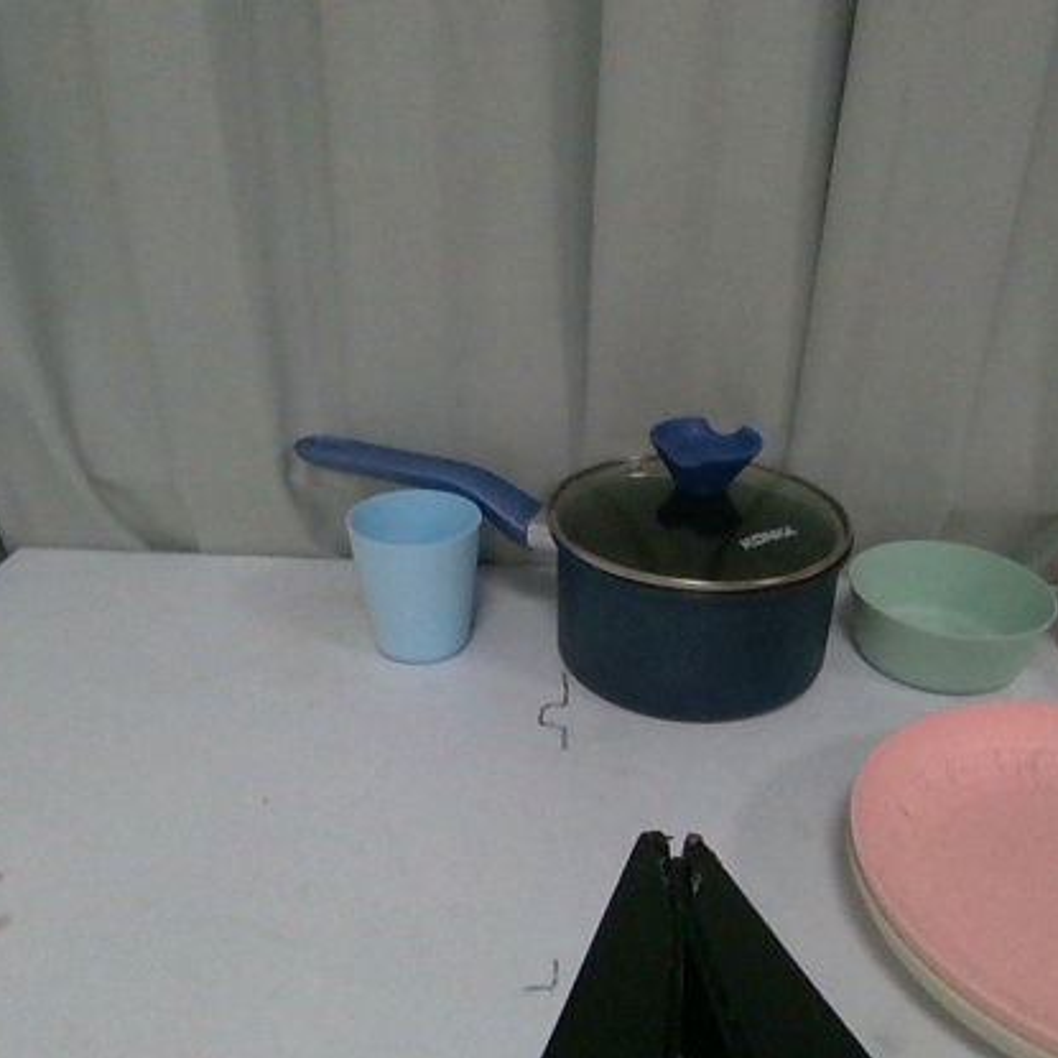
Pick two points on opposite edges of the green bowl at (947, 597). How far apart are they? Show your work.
True span ~ 11.5 cm
Edges: (852, 618), (1054, 618)
Span in pixels = 1054 - 852 = 202 px
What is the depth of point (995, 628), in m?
0.632
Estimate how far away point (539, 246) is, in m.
0.566
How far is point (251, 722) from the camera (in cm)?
55.5
